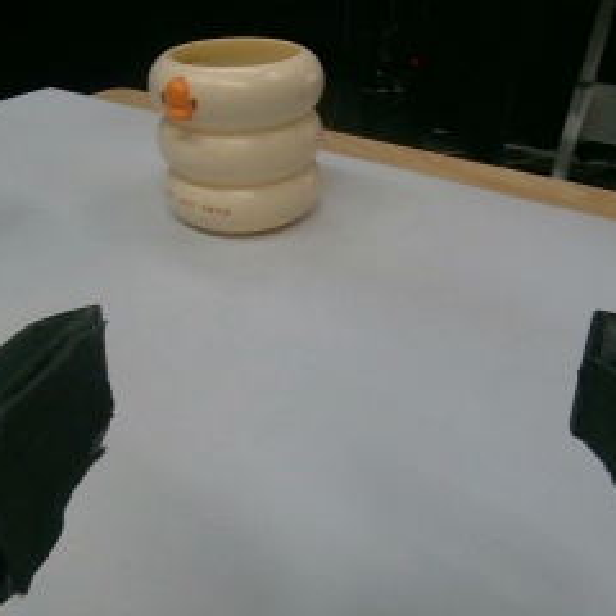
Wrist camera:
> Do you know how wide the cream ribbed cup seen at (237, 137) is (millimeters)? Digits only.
96
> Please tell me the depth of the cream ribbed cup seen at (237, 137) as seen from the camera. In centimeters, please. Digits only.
31.0
